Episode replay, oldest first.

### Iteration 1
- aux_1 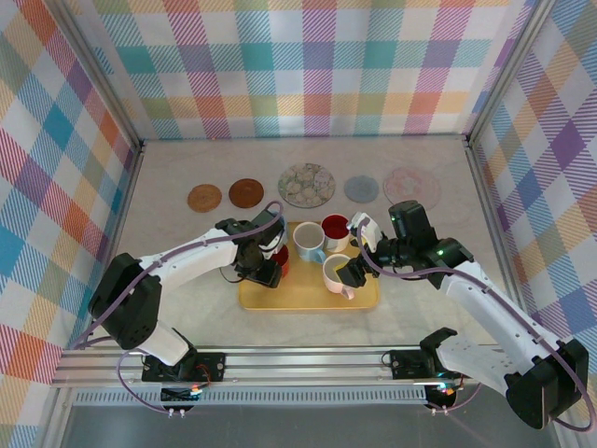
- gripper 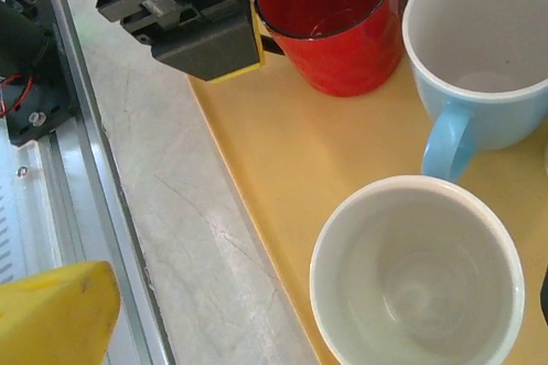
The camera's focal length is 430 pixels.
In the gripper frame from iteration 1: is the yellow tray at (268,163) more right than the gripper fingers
no

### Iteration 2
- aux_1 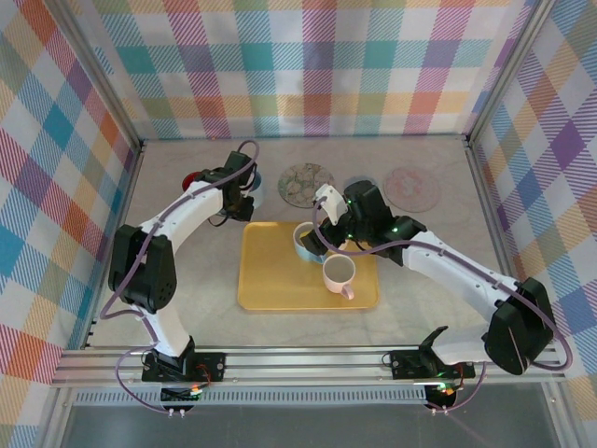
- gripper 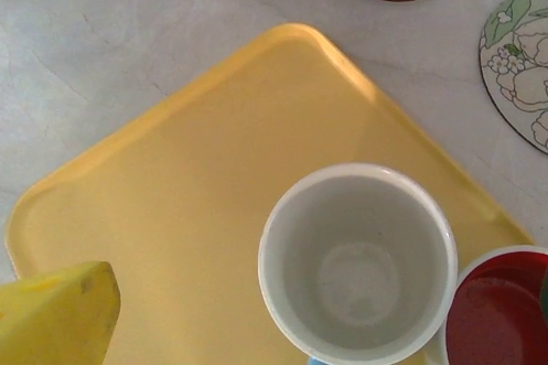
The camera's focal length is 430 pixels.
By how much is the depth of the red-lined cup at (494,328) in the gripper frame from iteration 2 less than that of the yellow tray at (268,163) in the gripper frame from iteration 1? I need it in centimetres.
7.0 centimetres
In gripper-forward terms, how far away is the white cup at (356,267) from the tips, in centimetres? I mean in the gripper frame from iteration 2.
13.3 centimetres
